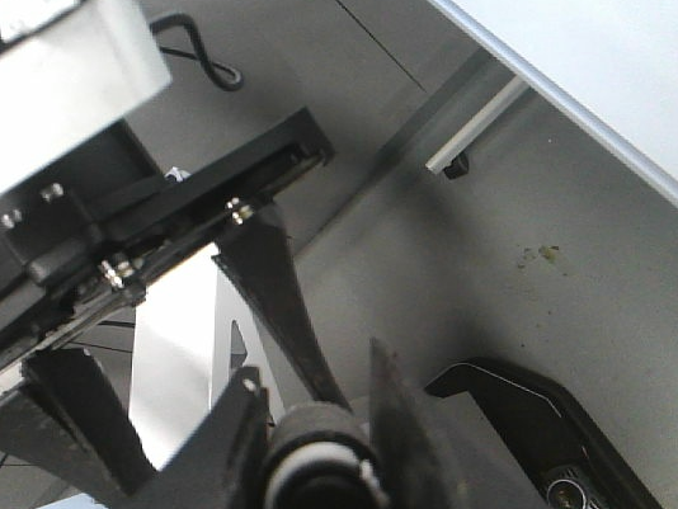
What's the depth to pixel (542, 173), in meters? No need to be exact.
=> ~1.11 m
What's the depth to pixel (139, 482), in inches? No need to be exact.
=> ~9 in
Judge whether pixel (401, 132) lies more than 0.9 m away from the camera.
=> Yes
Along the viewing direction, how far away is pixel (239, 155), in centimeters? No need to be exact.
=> ~19 cm
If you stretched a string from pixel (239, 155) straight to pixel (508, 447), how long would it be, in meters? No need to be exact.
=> ~0.82 m
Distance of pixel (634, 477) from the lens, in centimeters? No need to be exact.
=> ~92 cm
